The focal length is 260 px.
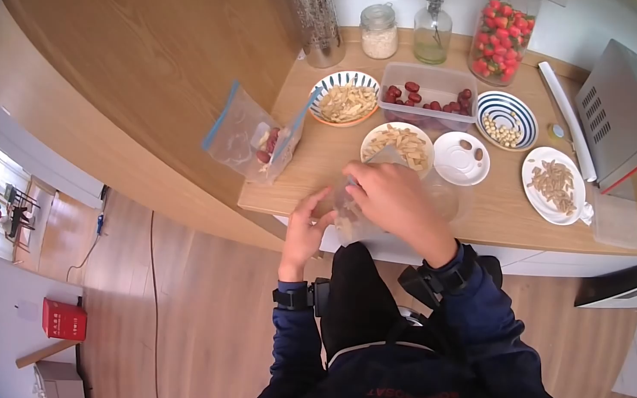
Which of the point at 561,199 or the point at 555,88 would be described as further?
the point at 555,88

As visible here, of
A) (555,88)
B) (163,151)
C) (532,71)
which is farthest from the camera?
(532,71)

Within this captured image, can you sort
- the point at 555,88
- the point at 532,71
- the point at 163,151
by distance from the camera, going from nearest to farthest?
1. the point at 163,151
2. the point at 555,88
3. the point at 532,71

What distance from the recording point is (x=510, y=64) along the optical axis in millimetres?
467

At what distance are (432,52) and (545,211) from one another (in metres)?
0.514

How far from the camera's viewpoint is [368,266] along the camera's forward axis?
2.570 ft

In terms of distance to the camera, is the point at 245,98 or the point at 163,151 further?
the point at 245,98

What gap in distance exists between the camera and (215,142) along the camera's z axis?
495 millimetres

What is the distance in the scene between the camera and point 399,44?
63.9 centimetres

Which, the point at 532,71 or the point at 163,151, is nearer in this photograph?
the point at 163,151

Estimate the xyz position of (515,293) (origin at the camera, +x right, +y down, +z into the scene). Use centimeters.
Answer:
(93.5, 47.0, 95.5)

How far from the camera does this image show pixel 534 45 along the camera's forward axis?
0.535 m

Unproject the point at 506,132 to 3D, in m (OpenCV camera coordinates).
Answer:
(0.427, -0.155, 0.479)

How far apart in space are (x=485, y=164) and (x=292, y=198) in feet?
1.380

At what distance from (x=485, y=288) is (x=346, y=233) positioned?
11.33 inches

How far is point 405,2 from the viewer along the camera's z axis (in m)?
0.641

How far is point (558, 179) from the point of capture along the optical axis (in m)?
0.403

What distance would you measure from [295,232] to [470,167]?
14.92 inches

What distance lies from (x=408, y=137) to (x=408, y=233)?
30.5cm

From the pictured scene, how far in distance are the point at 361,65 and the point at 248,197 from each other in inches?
18.82

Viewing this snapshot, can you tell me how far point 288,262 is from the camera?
43.8 centimetres

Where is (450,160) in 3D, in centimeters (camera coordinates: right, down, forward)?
(27.7, -8.1, 50.3)

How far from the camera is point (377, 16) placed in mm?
550
